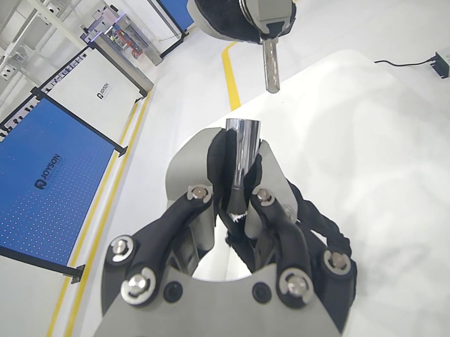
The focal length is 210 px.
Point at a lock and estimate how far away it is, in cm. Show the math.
Position in the image: (243, 145)
Edge pixels: (243, 119), (243, 213)
Apparent size = 213 - 119 = 94 px
True size ~ 4.7 cm
Depth = focal length * true size / apparent size = 210 * 4.7 / 94 = 10.5 cm
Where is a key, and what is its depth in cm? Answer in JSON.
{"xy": [271, 65], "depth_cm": 10.8}
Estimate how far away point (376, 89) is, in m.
0.42
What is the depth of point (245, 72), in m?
2.16
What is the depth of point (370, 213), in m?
0.30
